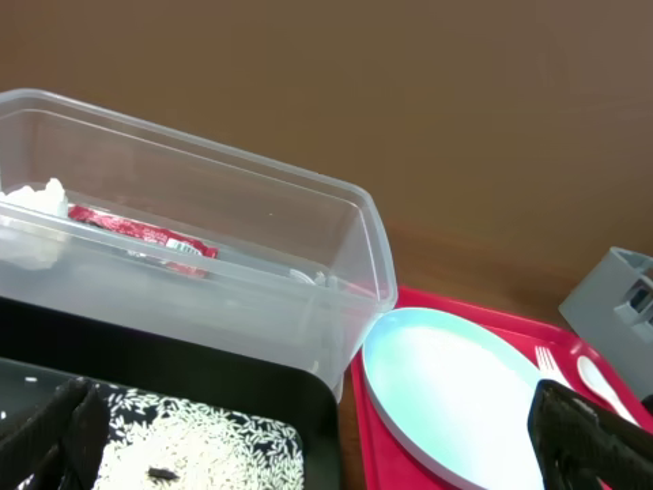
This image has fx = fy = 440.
The plate at [453, 395] sits 14 in from the camera.
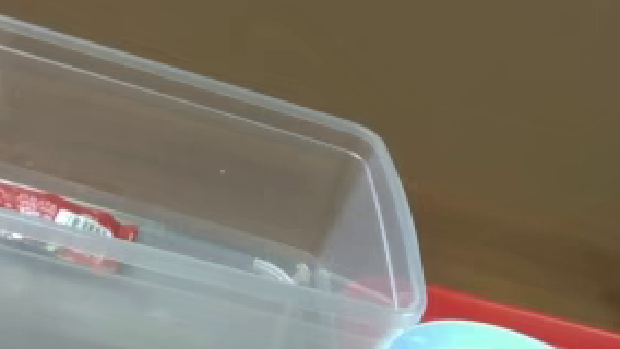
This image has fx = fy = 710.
The spot at pixel [542, 203] sits 27 in from the camera.
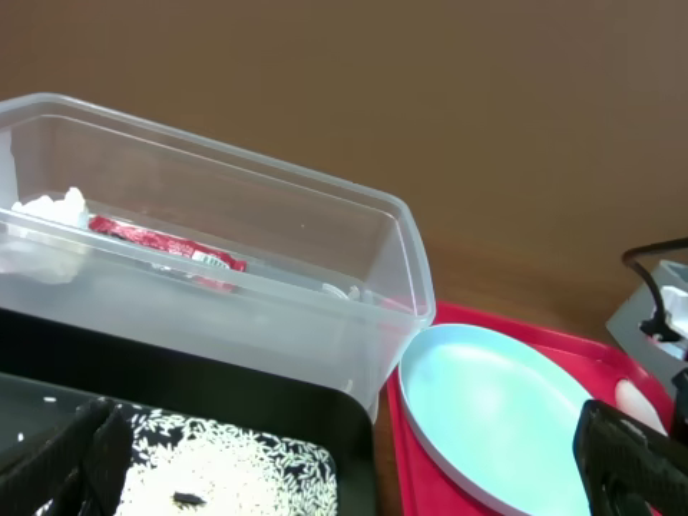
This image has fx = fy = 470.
The plate at [510, 416] sits 14 in from the camera.
